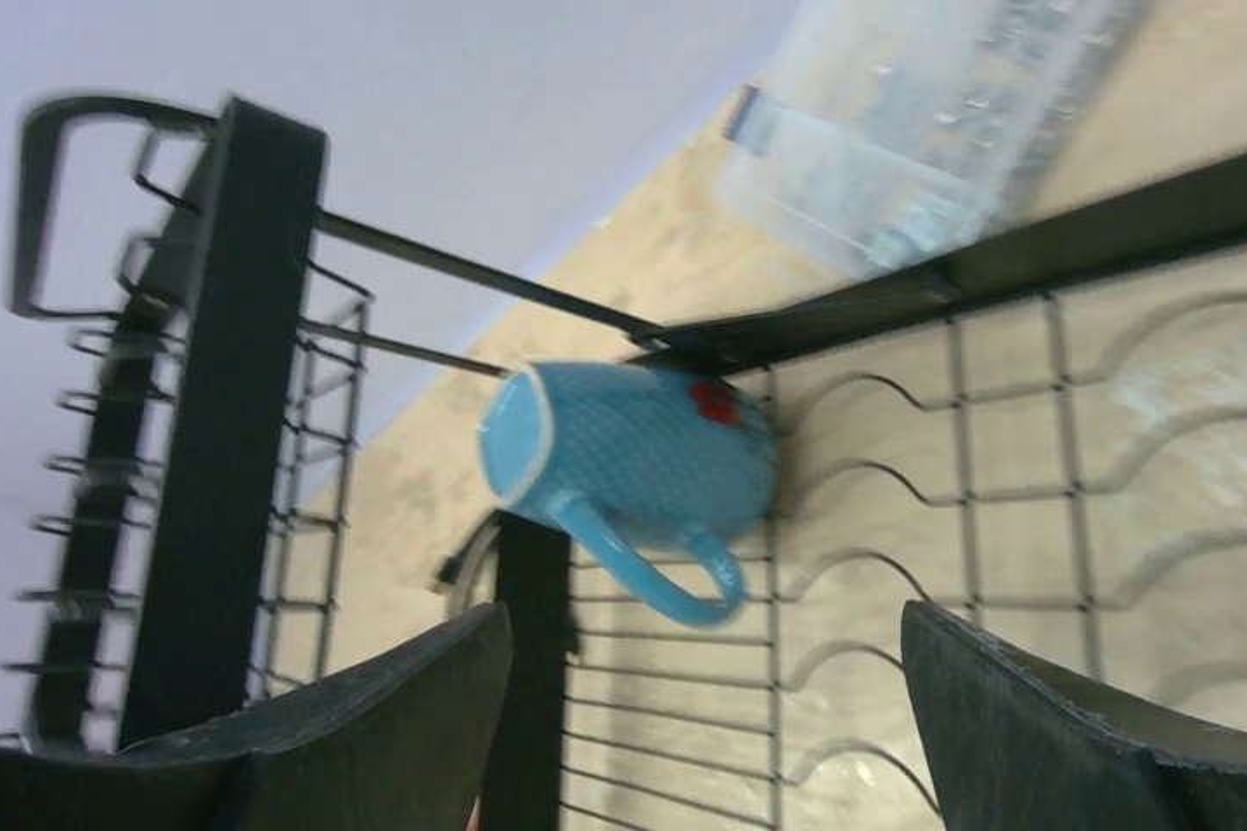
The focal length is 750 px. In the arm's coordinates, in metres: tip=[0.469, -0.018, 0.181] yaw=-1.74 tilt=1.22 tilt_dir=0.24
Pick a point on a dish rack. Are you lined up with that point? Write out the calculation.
Dish rack: at (205, 347)
Where the gripper would land if lowered vertically: (1031, 624)
Gap right in the image ≈ -0.039 m
Gap up in the image ≈ 0.044 m
Image right, in the arm's axes = (cos(yaw), sin(yaw)) = (cos(-1.74), sin(-1.74)) = (-0.168, -0.986)
Image up, in the arm's axes = (-sin(yaw), cos(yaw)) = (0.986, -0.168)
Move = gap right × image right + gap up × image up = -0.039 × (-0.168, -0.986) + 0.044 × (0.986, -0.168) = (0.050, 0.031) m
Goal = tip + move = (0.469, -0.018) + (0.050, 0.031) = (0.519, 0.013) m
Length of the move = √(0.050² + 0.031²) = 0.059 m
Lined up (within 0.02 m)? 0.059 ≥ 0.02, so no
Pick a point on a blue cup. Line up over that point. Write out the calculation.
Blue cup: at (624, 449)
Where the gripper would land if lowered vertically: (1031, 624)
Gap right in the image ≈ -0.105 m
Gap up in the image ≈ 0.065 m
Image right, in the arm's axes = (cos(yaw), sin(yaw)) = (cos(-1.74), sin(-1.74)) = (-0.168, -0.986)
Image up, in the arm's axes = (-sin(yaw), cos(yaw)) = (0.986, -0.168)
Move = gap right × image right + gap up × image up = -0.105 × (-0.168, -0.986) + 0.065 × (0.986, -0.168) = (0.082, 0.093) m
Goal = tip + move = (0.469, -0.018) + (0.082, 0.093) = (0.551, 0.075) m
Length of the move = √(0.082² + 0.093²) = 0.124 m
Already lined up (within 0.02 m)? 0.124 ≥ 0.02, so no
